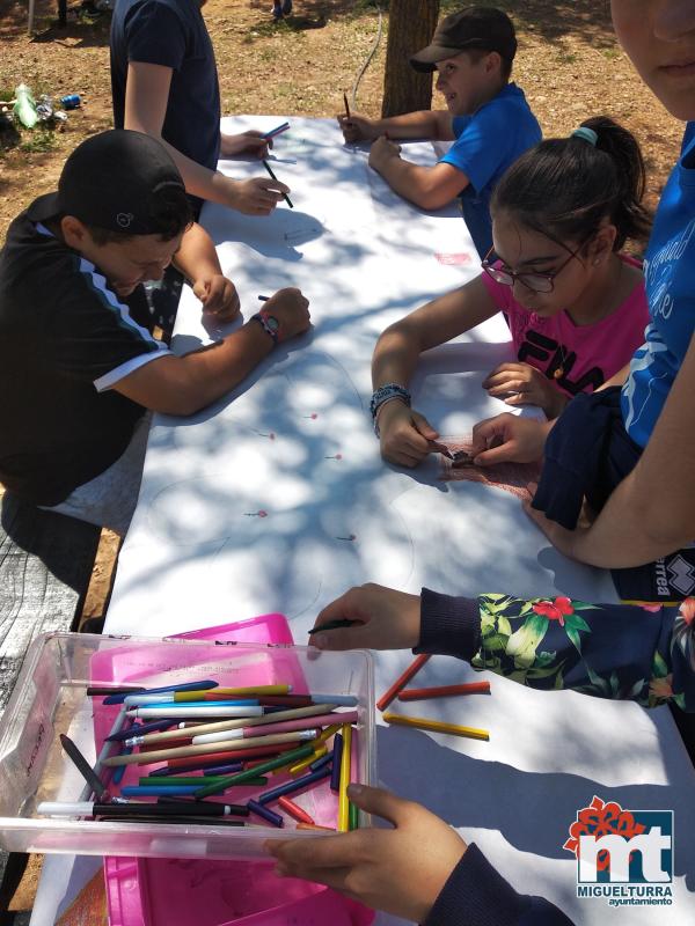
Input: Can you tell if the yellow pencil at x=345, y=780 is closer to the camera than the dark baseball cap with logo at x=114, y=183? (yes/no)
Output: Yes.
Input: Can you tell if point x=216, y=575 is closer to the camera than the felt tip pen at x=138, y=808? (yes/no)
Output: No.
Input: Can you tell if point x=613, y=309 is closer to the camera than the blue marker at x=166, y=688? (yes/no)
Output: No.
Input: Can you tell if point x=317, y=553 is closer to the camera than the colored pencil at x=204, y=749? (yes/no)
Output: No.
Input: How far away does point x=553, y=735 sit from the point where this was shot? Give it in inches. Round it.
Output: 43 inches.
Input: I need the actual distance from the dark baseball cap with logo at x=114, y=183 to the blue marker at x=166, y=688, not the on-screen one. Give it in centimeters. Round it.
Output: 60 centimeters.
